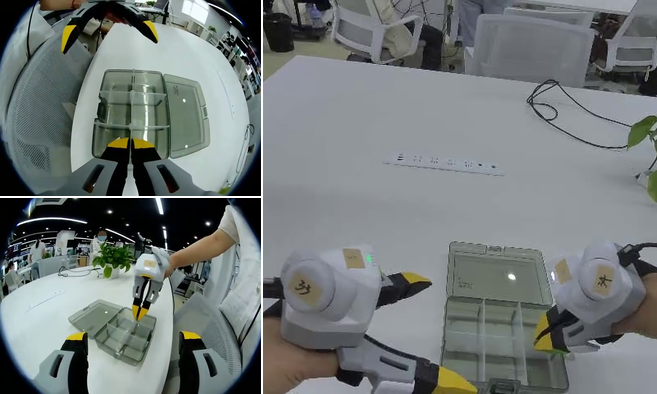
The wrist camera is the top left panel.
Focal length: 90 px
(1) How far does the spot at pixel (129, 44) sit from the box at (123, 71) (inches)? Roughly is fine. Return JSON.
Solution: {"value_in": 8}
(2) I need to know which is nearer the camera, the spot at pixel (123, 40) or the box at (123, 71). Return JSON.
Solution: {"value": "box at (123, 71)"}
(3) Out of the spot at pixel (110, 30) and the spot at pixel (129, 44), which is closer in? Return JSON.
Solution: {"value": "spot at pixel (129, 44)"}
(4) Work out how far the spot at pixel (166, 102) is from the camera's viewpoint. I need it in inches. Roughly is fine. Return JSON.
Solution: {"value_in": 6}
